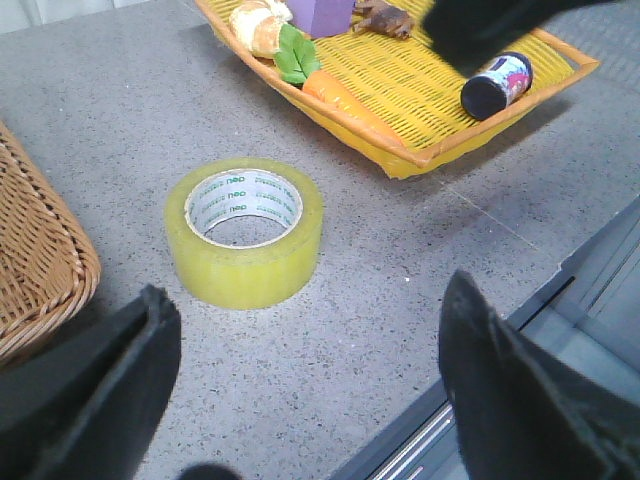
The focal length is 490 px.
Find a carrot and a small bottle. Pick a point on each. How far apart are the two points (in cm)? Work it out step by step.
Carrot: pixel (344, 99), depth ≈ 46.7 cm
Small bottle: pixel (496, 85), depth ≈ 47.5 cm
Offset across the image ≈ 14.7 cm
Depth offset = 47.5 - 46.7 = 0.8 cm
Total distance = √(offset across the image² + depth offset²) = √(14.7² + 0.8²) = 14.7 cm
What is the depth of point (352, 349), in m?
0.324
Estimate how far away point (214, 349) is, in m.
0.319
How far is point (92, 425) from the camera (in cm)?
7.4
